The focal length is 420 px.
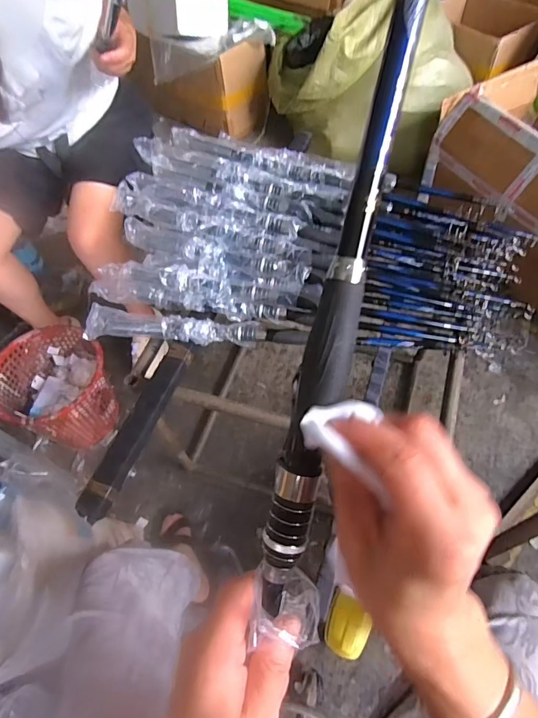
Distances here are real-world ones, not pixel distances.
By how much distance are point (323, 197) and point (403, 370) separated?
626 millimetres

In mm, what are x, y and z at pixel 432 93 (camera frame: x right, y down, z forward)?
(555, -896, 1434)

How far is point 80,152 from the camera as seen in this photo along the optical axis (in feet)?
3.338

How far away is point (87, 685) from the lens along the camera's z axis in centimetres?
46.2

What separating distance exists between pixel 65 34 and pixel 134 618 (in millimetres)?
919

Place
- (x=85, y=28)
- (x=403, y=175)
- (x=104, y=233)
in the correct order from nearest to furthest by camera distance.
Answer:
(x=85, y=28), (x=104, y=233), (x=403, y=175)

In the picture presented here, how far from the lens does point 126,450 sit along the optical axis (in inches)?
24.74

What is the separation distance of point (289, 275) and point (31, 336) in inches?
29.45

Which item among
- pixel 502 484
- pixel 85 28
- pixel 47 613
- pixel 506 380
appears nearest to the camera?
pixel 47 613

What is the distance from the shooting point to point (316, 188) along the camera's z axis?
0.812 meters

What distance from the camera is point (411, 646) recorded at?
0.200 meters

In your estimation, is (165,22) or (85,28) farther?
(165,22)

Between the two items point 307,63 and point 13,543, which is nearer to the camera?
point 13,543

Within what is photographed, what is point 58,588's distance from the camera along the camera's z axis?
2.236ft

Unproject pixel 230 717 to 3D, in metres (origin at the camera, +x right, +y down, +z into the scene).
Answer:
(-0.020, 0.183, 0.208)

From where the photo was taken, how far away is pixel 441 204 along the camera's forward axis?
31.53 inches

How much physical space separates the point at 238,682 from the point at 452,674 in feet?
0.359

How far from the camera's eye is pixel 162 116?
6.327 ft

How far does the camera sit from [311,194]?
2.604 feet

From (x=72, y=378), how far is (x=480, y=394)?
1118 millimetres

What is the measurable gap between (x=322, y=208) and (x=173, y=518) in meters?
0.787

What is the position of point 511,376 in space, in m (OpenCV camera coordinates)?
(0.708, 0.052, 1.212)

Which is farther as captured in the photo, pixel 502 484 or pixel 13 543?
pixel 502 484
